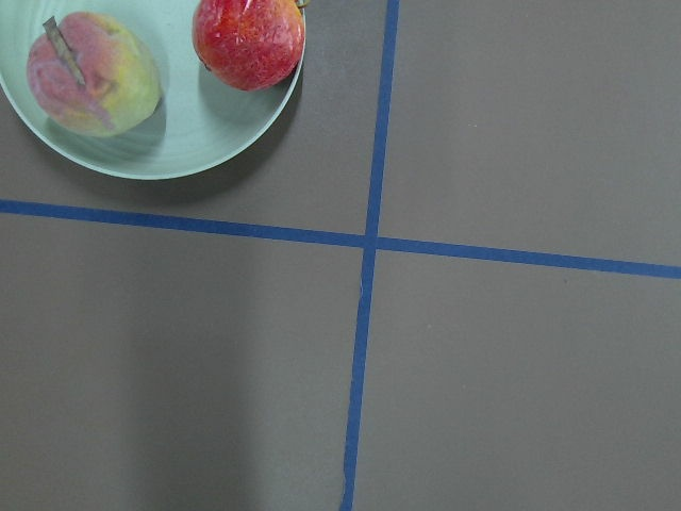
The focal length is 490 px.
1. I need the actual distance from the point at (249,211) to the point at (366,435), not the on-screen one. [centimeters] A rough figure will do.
Around 20 cm
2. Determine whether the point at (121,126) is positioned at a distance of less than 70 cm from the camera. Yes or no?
Yes
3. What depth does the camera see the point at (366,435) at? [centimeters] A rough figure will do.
Around 40 cm
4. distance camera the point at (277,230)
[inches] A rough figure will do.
Around 16 in
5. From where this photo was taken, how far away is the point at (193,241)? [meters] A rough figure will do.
Around 0.39 m
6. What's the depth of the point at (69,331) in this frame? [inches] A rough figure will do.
Around 15 in
